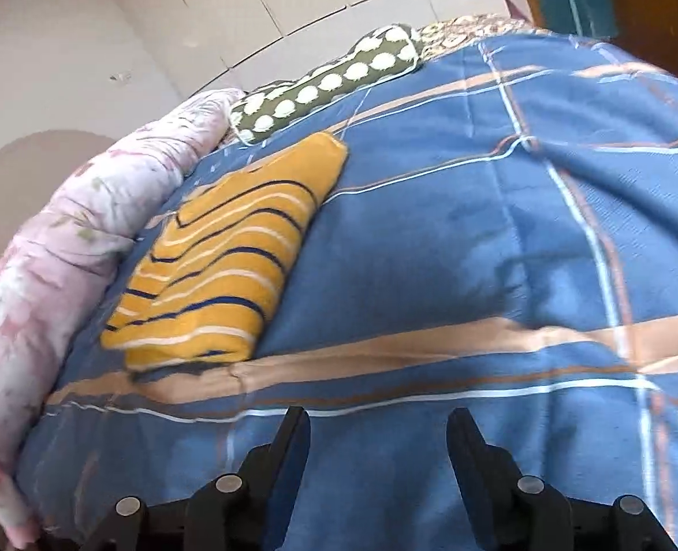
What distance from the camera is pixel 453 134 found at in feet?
1.10

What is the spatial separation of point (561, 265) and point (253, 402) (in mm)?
197

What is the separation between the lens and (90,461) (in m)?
0.26

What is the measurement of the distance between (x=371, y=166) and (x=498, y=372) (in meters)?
0.27

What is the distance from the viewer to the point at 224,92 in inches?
50.88

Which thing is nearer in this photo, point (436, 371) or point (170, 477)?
point (436, 371)

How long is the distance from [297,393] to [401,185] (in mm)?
203

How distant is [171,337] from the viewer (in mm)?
243

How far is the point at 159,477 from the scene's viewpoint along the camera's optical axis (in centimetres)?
19.6

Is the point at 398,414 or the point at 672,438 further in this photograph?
the point at 398,414

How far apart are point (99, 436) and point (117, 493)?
9.8cm

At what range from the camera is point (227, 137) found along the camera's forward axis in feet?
3.71

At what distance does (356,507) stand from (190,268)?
0.24 m

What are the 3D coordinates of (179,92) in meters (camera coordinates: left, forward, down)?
(1.232, 2.249, -1.410)

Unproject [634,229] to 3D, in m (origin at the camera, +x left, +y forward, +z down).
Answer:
(-0.172, 0.156, -0.034)

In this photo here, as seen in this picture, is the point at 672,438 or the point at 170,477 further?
the point at 170,477

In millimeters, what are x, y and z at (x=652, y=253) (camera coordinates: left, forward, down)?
(-170, 138, -19)

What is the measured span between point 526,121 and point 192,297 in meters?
0.34

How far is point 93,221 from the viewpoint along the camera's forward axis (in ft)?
1.90

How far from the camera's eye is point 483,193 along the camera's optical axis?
0.24 m

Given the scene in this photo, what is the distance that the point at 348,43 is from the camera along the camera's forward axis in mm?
1977

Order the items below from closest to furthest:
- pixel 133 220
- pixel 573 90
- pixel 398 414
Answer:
1. pixel 398 414
2. pixel 573 90
3. pixel 133 220

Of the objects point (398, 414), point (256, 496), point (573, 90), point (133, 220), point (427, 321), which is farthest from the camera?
point (133, 220)
